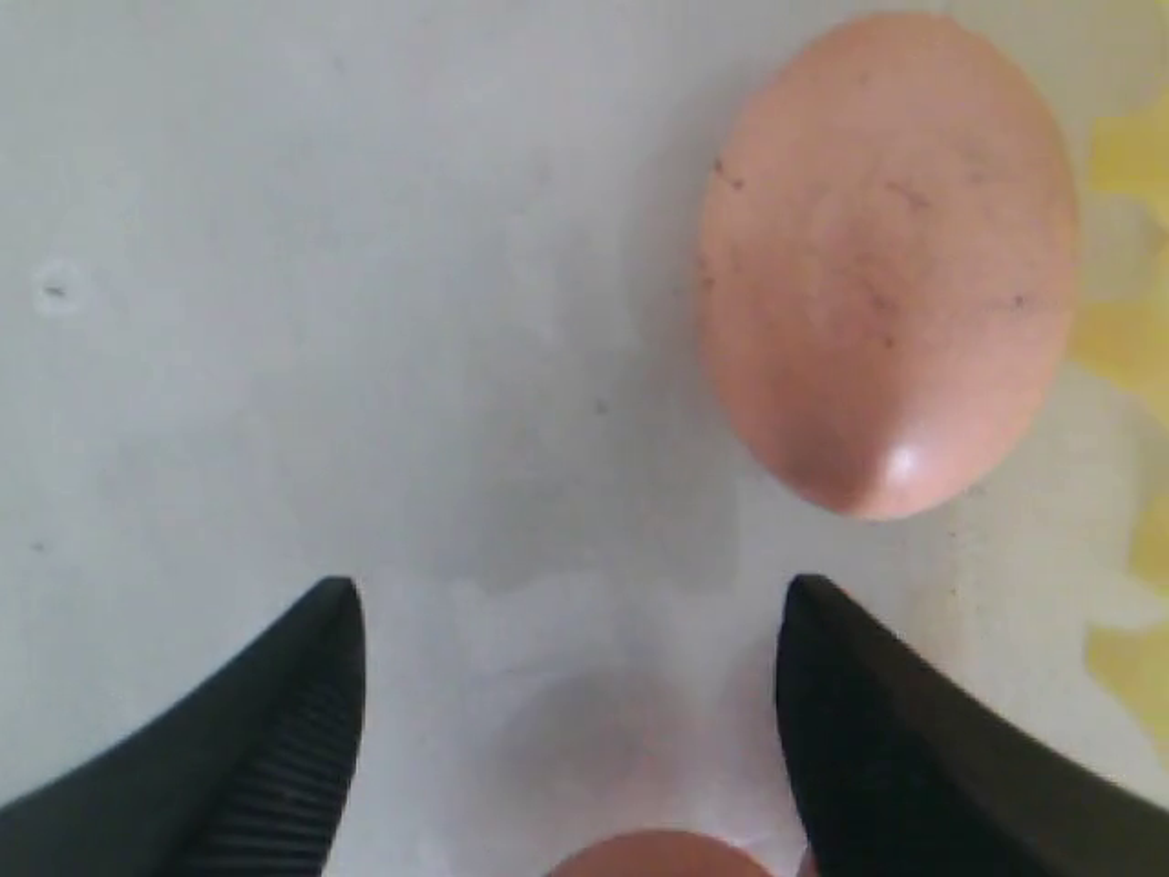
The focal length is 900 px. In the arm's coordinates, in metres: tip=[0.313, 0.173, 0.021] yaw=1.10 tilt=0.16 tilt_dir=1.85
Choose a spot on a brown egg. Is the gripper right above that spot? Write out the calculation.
Brown egg: at (890, 232)
Where the gripper would land: (559, 566)
Error right in the image ~ 0.032 m
Error up in the image ~ 0.054 m
Image right, in the arm's axes = (cos(yaw), sin(yaw)) = (cos(1.10), sin(1.10)) = (0.454, 0.891)
Image up, in the arm's axes = (-sin(yaw), cos(yaw)) = (-0.891, 0.454)
Move = error right * image right + error up * image up = 0.032 * (0.454, 0.891) + 0.054 * (-0.891, 0.454) = (-0.034, 0.053) m
Target = tip + move = (0.313, 0.173) + (-0.034, 0.053) = (0.279, 0.226) m
Distance to move = sqrt((-0.034)**2 + 0.053**2) = 0.063 m
Lined up (within 0.02 m)? 0.063 >= 0.02, so no
